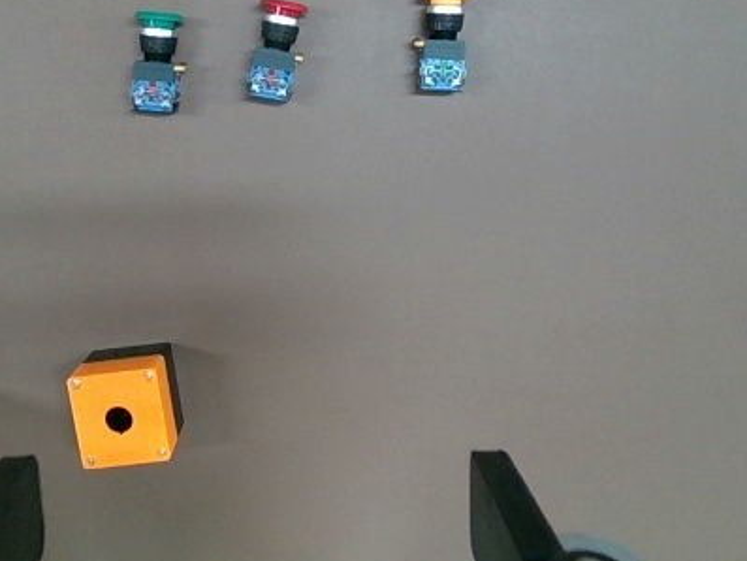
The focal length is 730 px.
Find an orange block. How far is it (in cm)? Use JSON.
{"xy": [125, 405], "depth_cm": 57.4}
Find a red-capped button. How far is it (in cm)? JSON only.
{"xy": [281, 8], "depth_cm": 56.5}
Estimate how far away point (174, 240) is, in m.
0.617
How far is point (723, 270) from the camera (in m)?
0.613
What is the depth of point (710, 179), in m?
0.602
